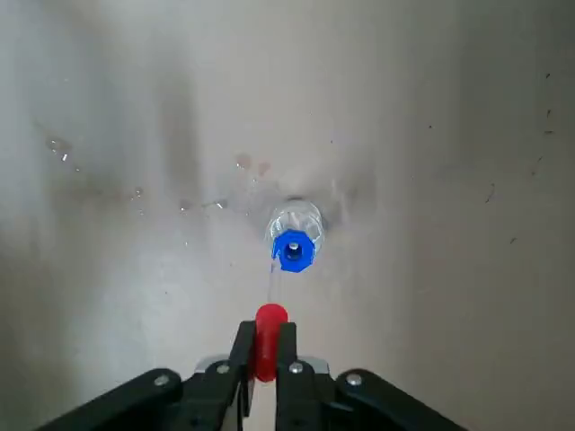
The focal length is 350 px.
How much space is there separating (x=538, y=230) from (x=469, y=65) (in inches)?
7.60

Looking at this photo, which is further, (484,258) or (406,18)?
(484,258)

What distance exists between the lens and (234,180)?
1.273 ft

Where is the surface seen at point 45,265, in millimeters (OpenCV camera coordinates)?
(-301, 60, 426)

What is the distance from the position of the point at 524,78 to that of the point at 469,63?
0.057 meters

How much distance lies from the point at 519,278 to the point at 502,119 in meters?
0.178

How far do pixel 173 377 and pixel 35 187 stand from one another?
1.338ft

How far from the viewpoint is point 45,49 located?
1.224 feet

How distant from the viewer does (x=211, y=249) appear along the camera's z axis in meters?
0.407

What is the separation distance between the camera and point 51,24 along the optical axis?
0.367m

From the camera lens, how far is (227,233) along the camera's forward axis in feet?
1.318

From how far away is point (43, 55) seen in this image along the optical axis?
1.228 ft

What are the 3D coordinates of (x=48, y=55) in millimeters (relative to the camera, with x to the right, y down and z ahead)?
(-261, -175, 374)

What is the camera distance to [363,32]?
34.7cm

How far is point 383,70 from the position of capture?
1.159 feet

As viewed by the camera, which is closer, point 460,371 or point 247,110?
point 247,110

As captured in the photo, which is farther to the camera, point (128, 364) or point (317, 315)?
point (128, 364)
